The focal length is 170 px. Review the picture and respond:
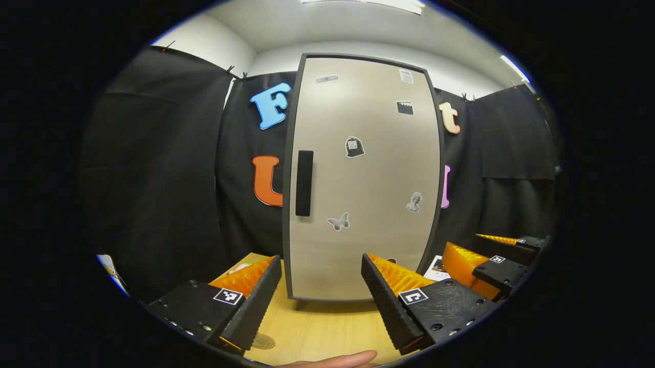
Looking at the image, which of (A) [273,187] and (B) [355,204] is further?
(A) [273,187]

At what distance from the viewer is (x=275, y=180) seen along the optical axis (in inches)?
31.54

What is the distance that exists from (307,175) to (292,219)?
0.368 feet

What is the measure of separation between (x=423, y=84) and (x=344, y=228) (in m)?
0.478

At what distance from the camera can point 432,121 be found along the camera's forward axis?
12.27 inches

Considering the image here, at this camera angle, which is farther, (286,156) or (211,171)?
(211,171)

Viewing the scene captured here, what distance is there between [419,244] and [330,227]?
229 millimetres

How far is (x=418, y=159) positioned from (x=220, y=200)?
3.276 ft

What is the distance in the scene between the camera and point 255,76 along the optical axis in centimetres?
81.8

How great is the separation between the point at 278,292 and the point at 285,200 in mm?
483

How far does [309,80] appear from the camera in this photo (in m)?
0.328

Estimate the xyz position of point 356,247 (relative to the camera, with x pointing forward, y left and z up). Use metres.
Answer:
(0.338, -0.069, -0.162)

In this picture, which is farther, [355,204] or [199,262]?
[199,262]

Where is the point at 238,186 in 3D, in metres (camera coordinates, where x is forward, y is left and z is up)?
(0.821, 0.485, -0.013)

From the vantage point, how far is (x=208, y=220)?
76.6cm

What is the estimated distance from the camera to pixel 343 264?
1.122 feet

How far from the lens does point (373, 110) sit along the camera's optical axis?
0.321 m

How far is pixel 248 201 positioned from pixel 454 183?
3.879 ft

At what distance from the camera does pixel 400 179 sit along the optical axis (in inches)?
12.80

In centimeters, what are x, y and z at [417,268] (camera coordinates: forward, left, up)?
(33.1, -24.3, -25.3)

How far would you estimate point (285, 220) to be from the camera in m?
0.347
